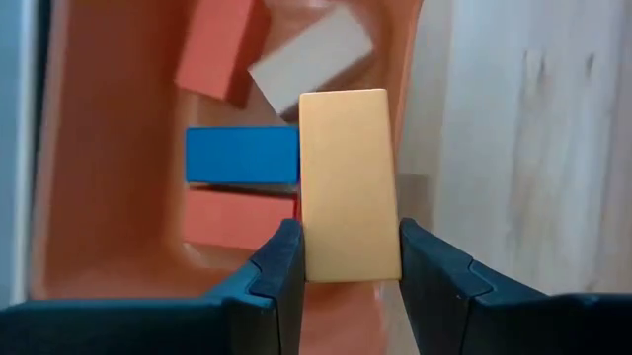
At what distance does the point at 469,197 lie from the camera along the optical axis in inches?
7.84

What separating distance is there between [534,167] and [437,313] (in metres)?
0.167

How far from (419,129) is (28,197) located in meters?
0.272

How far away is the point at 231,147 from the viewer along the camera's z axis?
0.592ft

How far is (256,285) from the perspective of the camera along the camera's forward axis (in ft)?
0.206

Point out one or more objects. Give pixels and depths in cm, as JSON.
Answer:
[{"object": "pale block", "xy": [309, 57], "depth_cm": 18.3}, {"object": "tan block", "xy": [347, 185], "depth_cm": 10.2}, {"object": "blue block", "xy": [241, 156], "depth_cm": 18.0}]

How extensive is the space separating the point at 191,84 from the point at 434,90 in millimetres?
150

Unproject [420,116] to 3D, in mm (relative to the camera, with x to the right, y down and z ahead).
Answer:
(63, -40, 200)

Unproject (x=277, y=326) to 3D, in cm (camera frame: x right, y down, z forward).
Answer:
(-0.8, 2.9, 6.2)

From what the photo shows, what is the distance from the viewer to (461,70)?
0.197 m

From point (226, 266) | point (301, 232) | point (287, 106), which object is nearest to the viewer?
point (301, 232)

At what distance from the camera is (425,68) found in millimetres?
199

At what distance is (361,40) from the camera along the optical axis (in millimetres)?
179

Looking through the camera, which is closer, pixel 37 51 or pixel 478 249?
pixel 478 249

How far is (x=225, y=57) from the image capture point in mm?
189

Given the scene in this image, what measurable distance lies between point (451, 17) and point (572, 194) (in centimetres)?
13.2

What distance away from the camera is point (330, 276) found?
0.322 ft

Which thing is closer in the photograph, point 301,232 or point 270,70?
point 301,232
